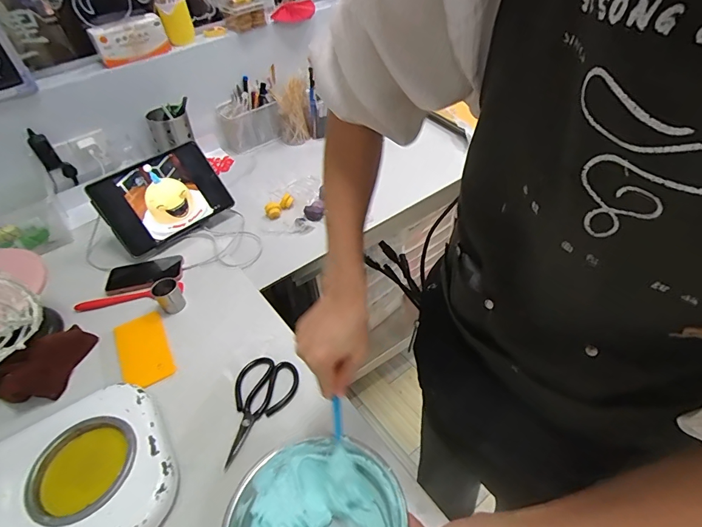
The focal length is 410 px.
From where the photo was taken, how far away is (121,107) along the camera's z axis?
1075 millimetres

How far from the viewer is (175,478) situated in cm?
52.4

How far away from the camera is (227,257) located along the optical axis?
855 mm

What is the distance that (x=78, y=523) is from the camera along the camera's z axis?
0.479m

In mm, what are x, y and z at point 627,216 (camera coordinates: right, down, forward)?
(156, -27, 233)

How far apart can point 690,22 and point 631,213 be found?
96 millimetres

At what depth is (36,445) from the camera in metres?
0.551

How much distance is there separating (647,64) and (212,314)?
0.705 meters

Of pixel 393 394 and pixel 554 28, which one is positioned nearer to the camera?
pixel 554 28

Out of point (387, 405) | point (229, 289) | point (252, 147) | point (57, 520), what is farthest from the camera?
point (387, 405)

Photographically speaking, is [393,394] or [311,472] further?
[393,394]

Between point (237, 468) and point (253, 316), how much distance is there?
258 millimetres

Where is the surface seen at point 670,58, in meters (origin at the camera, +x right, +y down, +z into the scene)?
(0.134, -0.086, 0.173)

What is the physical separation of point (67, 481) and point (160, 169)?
0.608 m

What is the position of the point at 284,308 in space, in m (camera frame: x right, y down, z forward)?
(-0.228, 0.153, 1.415)

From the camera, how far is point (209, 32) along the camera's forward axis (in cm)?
104.5

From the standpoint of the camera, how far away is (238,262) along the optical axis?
0.847m

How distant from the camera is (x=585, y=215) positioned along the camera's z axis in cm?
25.3

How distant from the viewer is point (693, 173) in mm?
193

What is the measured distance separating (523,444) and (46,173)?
111.1cm

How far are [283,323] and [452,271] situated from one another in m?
0.364

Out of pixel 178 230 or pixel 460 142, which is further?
pixel 460 142

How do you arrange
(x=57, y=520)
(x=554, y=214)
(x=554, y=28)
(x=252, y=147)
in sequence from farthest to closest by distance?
(x=252, y=147), (x=57, y=520), (x=554, y=214), (x=554, y=28)
